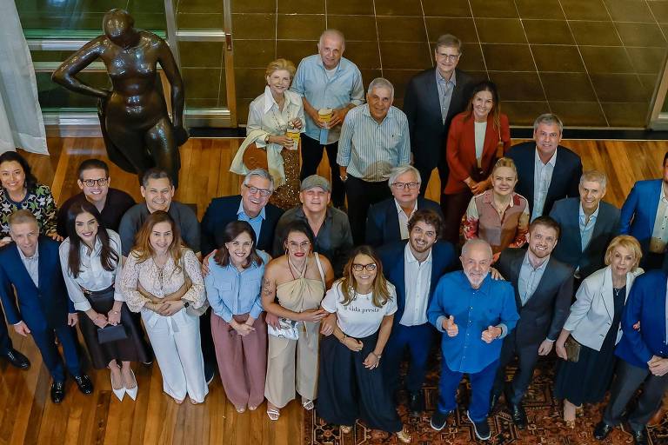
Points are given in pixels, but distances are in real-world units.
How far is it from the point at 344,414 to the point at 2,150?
12.1 ft

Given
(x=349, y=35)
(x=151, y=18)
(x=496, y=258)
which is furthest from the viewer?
(x=349, y=35)

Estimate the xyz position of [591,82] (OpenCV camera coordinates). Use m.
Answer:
(2.45, -1.34, 8.02)

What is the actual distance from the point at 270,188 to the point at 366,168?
0.92 meters

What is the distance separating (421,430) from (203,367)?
1.37m

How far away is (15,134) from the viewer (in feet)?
22.7

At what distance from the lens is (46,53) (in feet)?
22.6

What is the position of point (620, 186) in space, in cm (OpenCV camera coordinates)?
(230, -29, 677)

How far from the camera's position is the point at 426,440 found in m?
5.01

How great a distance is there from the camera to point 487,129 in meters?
5.31

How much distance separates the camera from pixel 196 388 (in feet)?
16.7

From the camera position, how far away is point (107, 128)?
5.46 meters

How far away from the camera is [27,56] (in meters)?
6.64

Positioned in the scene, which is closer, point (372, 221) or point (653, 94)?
point (372, 221)

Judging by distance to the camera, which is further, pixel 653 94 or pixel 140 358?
pixel 653 94

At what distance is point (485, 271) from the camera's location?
4234 millimetres

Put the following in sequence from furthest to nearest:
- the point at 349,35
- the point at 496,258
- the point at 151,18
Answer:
the point at 349,35
the point at 151,18
the point at 496,258

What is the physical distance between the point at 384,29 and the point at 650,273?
16.0ft

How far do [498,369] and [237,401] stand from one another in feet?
5.15

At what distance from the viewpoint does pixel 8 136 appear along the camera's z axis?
6.70m

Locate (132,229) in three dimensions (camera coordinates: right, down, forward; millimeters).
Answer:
(-1115, 41, 4664)

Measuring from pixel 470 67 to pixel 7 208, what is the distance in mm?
4849

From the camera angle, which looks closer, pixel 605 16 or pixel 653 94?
pixel 653 94
